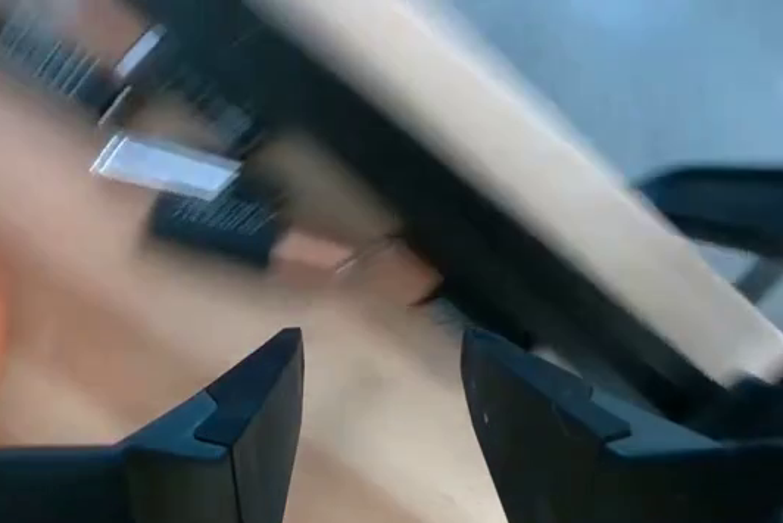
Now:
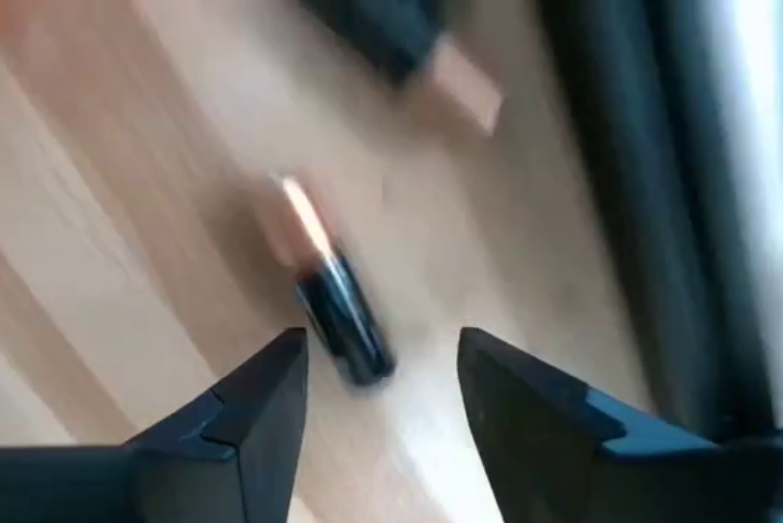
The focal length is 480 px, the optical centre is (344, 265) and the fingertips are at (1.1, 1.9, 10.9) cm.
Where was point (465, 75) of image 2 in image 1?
[313, 245]
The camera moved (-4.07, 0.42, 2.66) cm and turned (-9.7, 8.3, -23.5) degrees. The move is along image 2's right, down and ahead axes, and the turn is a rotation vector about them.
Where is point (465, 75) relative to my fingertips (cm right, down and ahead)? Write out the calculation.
Match in image 1: (313, 245)
Lens distortion: small
With the camera's turn undone = (313, 245) rotated by (9.7, -8.3, 23.5) degrees = (270, 137)
Disparity in x = 270 - 465 = -195 px
Pixels from centre = 270 - 344 = -74 px
Depth = (focal length * move right - pixels from centre * move ahead) / disparity = (480 * (-4.07) - (-74) * 2.66) / (-195) = (-1953.6 - (-196.84)) / (-195) = -1756.76 / (-195) = 9.0 cm
Right of the camera = (x - centre x) * depth / focal length = (465 - 344) * 9.0 / 480 = 2.3 cm
Down from the camera = (y - centre y) * depth / focal length = (75 - 265) * 9.0 / 480 = -3.6 cm
Offset = (right, down, depth) - fingertips = (2.3, -3.6, 9.0) - (1.1, 1.9, 10.9) = (1.2, -5.5, -1.9) cm
Is that point where the fingertips would close? no
